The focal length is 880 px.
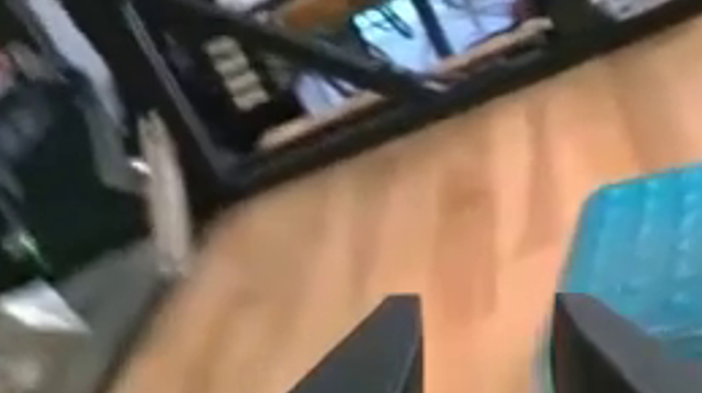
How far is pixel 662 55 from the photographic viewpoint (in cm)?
64.4

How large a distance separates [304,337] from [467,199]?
0.15 m

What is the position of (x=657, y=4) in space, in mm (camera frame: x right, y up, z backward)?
(244, 153, -684)

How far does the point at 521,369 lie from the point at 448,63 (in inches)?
17.81

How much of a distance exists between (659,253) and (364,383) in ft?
0.84

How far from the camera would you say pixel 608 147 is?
551 millimetres

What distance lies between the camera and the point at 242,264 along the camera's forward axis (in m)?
0.67

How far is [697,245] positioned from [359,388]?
0.26 meters

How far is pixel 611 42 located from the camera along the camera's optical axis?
2.306ft

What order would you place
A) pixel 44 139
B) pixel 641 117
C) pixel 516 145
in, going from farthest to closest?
pixel 44 139, pixel 516 145, pixel 641 117

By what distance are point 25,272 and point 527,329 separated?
605mm

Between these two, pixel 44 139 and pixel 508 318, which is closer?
pixel 508 318

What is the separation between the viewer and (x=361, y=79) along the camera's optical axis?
751mm

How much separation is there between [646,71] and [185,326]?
37.6 centimetres

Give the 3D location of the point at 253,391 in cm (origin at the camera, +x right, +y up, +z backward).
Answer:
(-5.2, -10.7, -49.1)

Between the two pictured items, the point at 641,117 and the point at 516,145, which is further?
the point at 516,145

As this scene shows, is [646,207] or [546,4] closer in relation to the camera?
[646,207]

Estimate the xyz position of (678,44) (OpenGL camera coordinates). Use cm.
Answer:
(24.9, 11.5, -65.1)

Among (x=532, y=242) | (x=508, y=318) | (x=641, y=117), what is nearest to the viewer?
(x=508, y=318)

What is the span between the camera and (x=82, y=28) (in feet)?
2.41

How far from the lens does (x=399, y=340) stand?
90mm

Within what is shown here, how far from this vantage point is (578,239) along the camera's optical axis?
0.35 metres

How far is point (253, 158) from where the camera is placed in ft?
2.67
